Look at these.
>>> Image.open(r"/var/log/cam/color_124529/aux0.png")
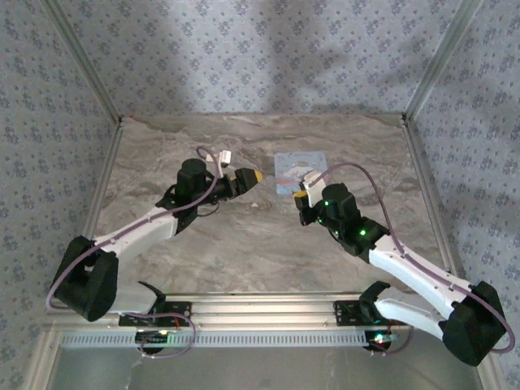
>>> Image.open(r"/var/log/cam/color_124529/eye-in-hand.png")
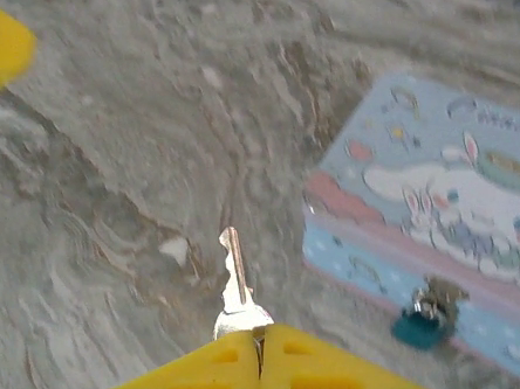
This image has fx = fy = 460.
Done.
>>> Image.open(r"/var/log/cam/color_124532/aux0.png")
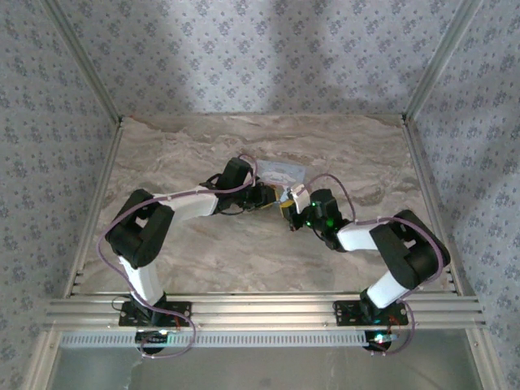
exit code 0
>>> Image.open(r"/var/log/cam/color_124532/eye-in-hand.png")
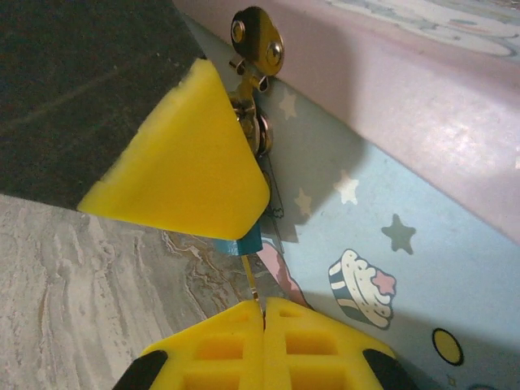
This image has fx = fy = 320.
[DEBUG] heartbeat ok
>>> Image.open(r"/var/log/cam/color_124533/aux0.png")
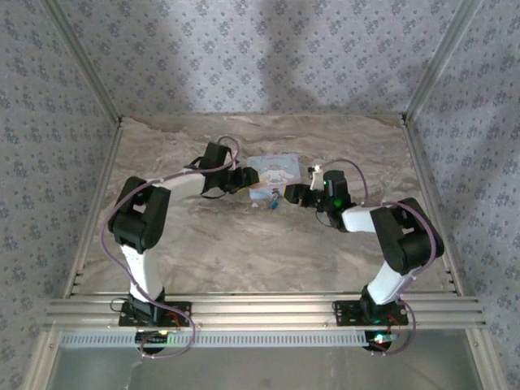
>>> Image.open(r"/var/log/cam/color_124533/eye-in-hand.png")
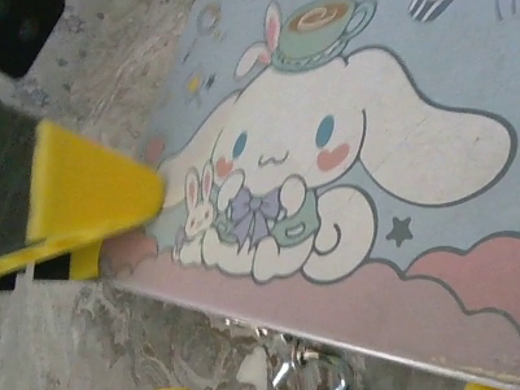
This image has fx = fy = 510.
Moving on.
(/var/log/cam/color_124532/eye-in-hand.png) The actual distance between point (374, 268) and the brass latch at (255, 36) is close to 5.5 centimeters.
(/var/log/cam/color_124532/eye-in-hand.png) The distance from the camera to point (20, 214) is 21.1 centimeters.
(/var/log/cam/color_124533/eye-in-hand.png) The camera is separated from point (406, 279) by 8.3 centimeters.
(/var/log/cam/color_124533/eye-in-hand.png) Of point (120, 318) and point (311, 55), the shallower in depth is point (311, 55).
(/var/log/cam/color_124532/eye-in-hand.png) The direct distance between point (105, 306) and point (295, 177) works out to 13.9 centimeters.
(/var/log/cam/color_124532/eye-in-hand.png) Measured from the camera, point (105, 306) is 16.3 centimeters away.
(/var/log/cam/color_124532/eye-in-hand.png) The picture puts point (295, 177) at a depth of 7.6 centimeters.
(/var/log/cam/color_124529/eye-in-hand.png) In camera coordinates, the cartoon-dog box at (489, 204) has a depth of 24.3 centimeters.
